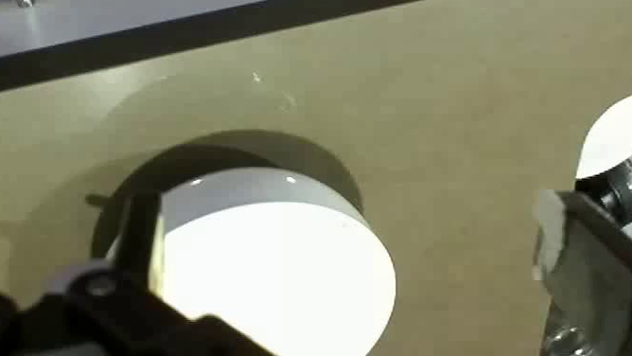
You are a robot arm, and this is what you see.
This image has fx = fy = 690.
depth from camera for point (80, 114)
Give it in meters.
About 0.349 metres
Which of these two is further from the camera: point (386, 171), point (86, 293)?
Point (386, 171)
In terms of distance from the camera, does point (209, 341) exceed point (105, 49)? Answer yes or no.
No
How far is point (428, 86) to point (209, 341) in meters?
About 0.336 metres
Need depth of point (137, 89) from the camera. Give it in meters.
About 0.352 metres
